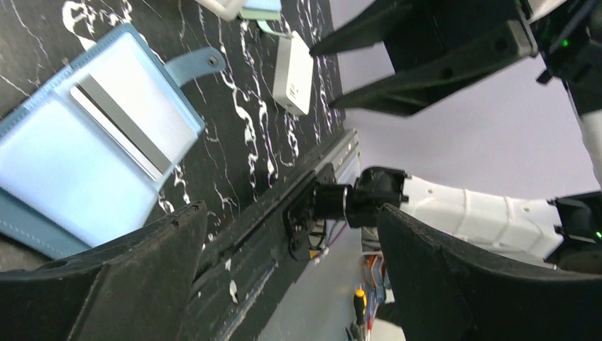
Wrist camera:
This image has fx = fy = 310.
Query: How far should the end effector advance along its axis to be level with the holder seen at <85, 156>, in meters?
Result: 0.048 meters.
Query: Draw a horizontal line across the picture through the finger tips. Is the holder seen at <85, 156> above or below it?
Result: Above.
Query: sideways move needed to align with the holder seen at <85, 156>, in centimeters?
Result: 12.9 centimeters left.
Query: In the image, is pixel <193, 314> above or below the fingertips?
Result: Below.
